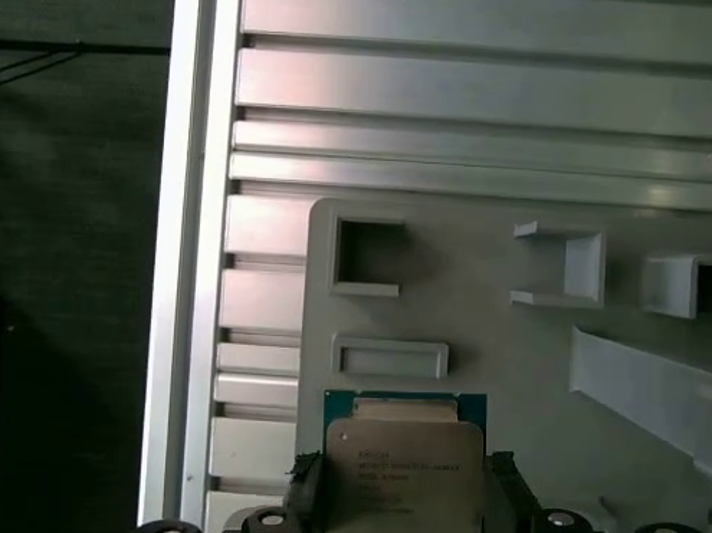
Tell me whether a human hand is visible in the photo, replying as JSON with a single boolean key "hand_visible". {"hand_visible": false}
Camera-to-surface at (312,479) range? A rough figure will do. It's roughly 139 millimeters from the lens.
between the grey fixture seen at (558,372) and the surface at (20,200) which is further from camera Looks like the surface at (20,200).
Compute the depth of the surface at (402,273) in camera coordinates. A rough figure will do. Around 297 millimeters.
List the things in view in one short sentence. A processor chip, black gripper fingers, a grey board with raised holders, and a slatted metal surface are in view.
I'm checking: the surface at (652,520) further than 500 millimeters from the camera? nope
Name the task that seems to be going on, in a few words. handling a computer processor
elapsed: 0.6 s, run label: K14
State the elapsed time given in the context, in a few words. 0.6 s
